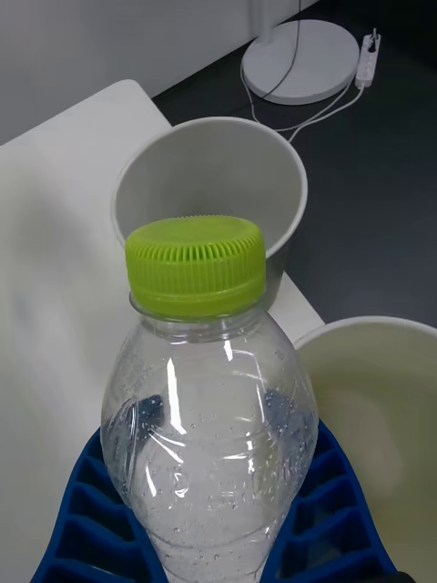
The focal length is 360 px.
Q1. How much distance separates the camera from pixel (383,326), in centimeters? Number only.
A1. 29.6

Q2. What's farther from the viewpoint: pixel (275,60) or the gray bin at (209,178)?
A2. pixel (275,60)

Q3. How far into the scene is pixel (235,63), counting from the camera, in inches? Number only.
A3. 78.1

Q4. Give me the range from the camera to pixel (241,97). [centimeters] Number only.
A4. 185.9

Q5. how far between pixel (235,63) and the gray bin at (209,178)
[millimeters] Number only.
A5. 1885

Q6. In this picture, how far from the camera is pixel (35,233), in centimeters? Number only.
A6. 69.7

